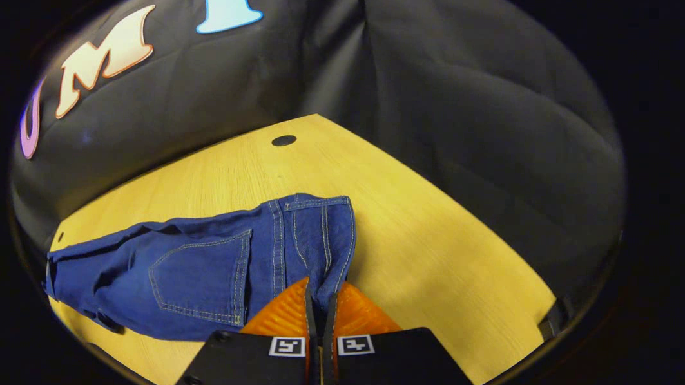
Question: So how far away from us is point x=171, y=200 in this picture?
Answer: 285 millimeters

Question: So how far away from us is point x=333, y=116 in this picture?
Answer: 654 millimeters

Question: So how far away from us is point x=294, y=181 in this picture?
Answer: 315 millimeters

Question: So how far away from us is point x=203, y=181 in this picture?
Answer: 328 millimeters

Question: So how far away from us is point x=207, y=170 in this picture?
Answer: 362 millimeters

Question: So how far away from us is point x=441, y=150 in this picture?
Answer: 619 millimeters

